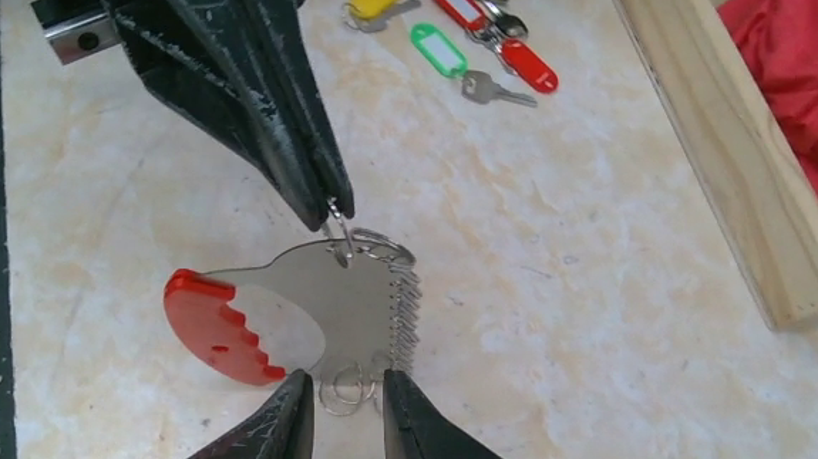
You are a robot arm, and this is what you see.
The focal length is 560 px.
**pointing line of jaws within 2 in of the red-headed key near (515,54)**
No.

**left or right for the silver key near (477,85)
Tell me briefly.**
Right for the silver key near (477,85).

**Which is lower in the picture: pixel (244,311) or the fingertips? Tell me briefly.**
The fingertips are lower in the picture.

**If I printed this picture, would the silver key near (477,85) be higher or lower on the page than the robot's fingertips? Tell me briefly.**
The silver key near (477,85) is higher in the picture.

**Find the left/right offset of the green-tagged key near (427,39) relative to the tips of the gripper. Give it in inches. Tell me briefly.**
Best guess: 1.8 in to the right.

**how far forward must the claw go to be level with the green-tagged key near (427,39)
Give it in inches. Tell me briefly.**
11.9 in.

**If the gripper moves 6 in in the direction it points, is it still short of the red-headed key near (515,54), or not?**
Yes.

